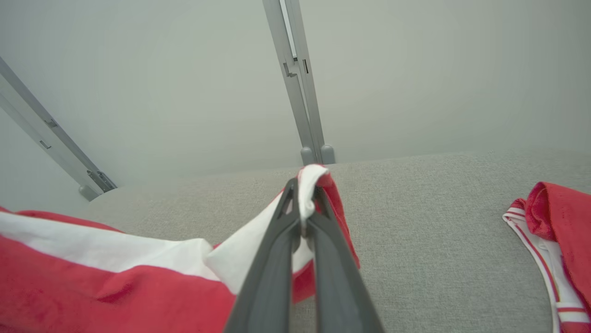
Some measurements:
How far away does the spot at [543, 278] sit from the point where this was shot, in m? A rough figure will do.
0.21 metres.
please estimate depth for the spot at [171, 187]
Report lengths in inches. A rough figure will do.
20 inches.
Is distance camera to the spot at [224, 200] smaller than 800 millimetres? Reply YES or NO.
YES.
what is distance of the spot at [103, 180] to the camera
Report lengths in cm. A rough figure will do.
104 centimetres.
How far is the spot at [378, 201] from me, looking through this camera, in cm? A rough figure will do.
33 centimetres.
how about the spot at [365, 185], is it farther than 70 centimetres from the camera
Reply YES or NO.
NO.
